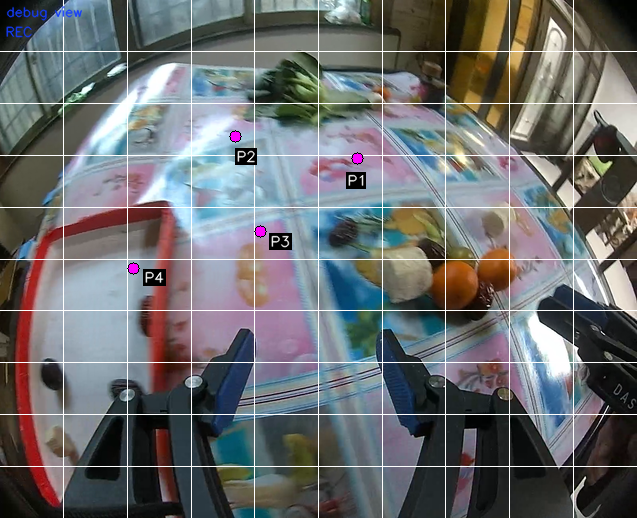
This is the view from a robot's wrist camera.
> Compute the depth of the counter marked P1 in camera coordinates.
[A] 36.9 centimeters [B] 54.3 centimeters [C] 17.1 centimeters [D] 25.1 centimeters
D
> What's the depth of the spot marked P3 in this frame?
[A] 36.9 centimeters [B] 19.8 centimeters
B
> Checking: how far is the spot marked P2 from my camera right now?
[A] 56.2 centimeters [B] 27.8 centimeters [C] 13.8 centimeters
B
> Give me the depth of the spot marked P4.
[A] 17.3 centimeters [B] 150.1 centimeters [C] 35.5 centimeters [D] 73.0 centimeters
A
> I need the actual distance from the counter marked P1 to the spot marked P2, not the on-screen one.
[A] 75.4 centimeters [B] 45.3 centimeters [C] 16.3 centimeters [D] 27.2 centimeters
C
